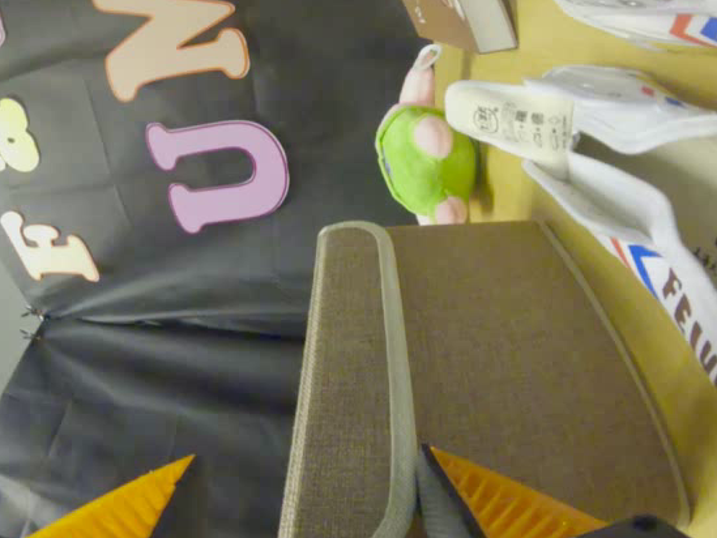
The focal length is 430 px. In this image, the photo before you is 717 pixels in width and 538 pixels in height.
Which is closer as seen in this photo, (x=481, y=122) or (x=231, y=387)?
(x=481, y=122)

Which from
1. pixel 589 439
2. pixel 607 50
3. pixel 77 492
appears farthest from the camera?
pixel 77 492

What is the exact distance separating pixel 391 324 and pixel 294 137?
0.76m

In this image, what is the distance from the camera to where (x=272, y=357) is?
114.9 cm

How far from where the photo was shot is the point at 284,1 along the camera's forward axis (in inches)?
25.54

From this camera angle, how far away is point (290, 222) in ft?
3.28

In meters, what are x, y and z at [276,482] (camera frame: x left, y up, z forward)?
(0.173, -0.542, 0.826)

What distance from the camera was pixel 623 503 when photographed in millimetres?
117

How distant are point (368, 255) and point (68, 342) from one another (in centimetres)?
143.0

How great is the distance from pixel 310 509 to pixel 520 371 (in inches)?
4.52

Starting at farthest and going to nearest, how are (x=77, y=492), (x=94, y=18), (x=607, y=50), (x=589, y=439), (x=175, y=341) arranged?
1. (x=175, y=341)
2. (x=77, y=492)
3. (x=94, y=18)
4. (x=607, y=50)
5. (x=589, y=439)

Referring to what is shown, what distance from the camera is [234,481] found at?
82.8cm

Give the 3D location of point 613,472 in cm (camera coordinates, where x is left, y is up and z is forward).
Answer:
(-10.5, -8.9, 13.1)

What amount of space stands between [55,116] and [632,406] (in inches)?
47.10

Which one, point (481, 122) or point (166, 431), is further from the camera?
point (166, 431)

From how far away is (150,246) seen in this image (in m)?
1.08

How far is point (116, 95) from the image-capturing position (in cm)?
77.8

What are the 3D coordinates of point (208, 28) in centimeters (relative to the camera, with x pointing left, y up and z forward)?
(27.8, 55.6, 68.4)

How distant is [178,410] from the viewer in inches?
39.28

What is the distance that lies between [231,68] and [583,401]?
0.86 metres

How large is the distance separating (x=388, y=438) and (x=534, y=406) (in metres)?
0.07

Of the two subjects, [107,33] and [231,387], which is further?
[231,387]

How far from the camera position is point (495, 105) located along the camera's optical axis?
18.0cm
